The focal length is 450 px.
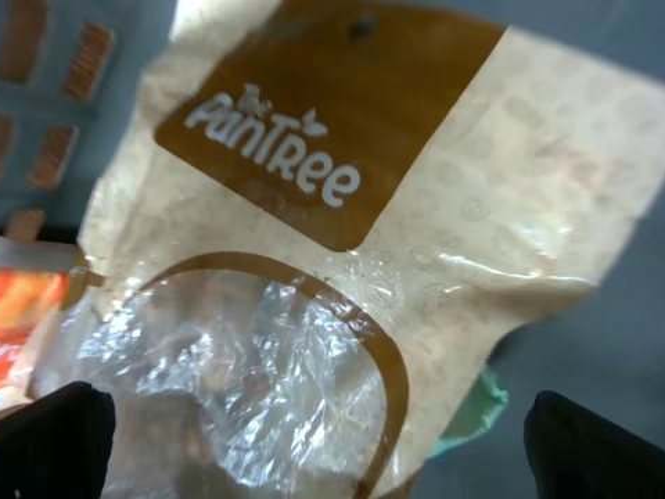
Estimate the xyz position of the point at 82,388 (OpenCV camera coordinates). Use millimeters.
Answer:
(-50, 28, 88)

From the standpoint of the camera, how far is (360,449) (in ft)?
0.380

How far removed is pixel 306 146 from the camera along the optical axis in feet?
0.360

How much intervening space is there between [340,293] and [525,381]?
0.086 meters

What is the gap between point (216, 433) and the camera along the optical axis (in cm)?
12.1

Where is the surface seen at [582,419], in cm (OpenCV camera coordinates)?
(4.4, 3.0, 8.0)

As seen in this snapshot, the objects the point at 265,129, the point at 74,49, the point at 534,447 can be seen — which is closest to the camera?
the point at 534,447

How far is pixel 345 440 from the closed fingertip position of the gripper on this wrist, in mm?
26

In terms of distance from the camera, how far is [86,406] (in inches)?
3.47

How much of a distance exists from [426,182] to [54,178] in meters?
0.139

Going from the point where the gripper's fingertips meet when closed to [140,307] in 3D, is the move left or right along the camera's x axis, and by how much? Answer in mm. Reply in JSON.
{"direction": "left", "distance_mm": 50}

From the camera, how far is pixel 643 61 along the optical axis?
13.1 cm

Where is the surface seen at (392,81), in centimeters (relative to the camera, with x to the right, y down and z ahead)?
(1.4, -4.0, 10.8)

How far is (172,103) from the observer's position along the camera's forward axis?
0.427ft

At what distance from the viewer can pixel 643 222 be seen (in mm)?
136

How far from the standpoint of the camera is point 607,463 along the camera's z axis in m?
0.072

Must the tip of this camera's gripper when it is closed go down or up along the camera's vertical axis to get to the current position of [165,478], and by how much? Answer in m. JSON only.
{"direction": "down", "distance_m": 0.033}

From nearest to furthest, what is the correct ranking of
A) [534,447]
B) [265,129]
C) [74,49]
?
1. [534,447]
2. [265,129]
3. [74,49]

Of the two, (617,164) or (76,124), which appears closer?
(617,164)

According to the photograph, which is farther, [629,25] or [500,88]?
[629,25]

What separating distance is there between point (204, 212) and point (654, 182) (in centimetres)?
10.2

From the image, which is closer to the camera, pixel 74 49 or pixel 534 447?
pixel 534 447

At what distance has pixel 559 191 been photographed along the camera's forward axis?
9.6 cm

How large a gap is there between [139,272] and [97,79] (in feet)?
0.252

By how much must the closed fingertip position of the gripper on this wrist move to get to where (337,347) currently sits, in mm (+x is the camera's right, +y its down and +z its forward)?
(6, -11, 13)

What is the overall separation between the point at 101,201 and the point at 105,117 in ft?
0.157

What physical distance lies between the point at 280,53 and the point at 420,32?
0.038 metres
